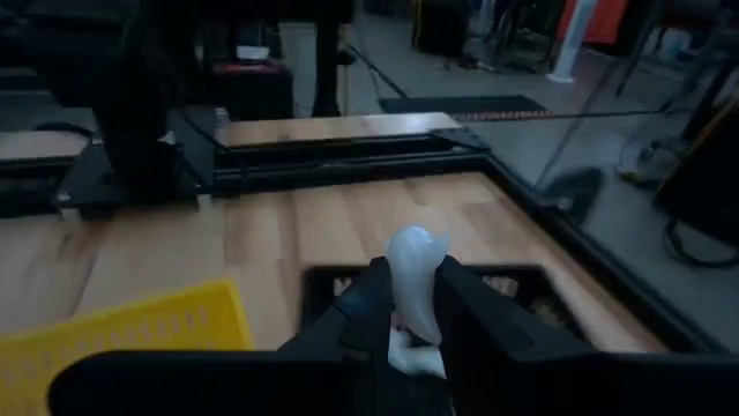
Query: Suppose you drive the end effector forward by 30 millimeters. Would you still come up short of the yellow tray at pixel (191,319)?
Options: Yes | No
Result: Yes
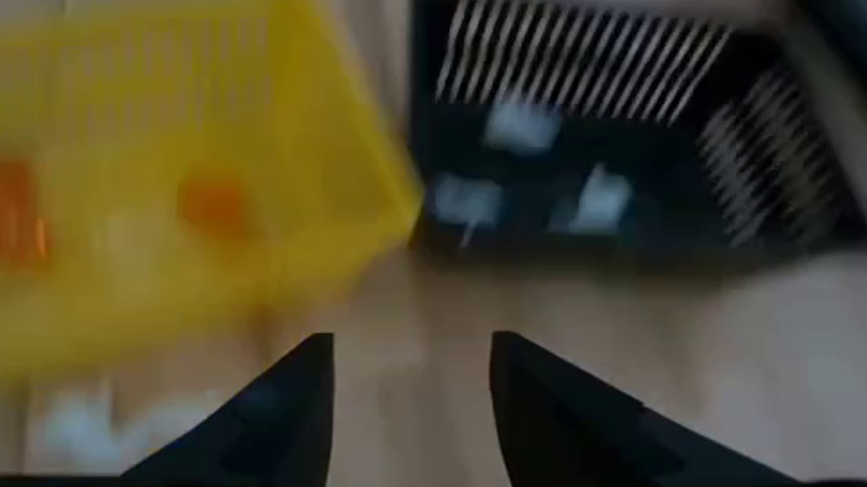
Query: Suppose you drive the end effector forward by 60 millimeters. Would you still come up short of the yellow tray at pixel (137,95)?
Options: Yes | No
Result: Yes
